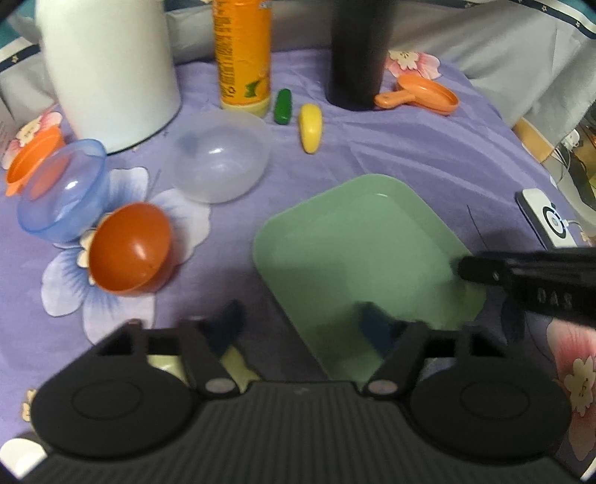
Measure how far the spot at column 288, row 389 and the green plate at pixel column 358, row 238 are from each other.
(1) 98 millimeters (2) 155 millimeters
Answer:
2
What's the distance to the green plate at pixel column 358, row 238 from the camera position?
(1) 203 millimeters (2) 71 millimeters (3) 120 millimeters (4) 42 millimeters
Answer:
1
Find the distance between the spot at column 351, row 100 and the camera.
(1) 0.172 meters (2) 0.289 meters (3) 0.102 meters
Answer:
2
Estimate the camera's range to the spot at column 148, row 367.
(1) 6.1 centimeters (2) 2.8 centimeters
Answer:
1
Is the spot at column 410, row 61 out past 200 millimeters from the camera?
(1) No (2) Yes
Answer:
2
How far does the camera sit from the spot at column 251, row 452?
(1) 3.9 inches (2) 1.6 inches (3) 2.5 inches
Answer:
2
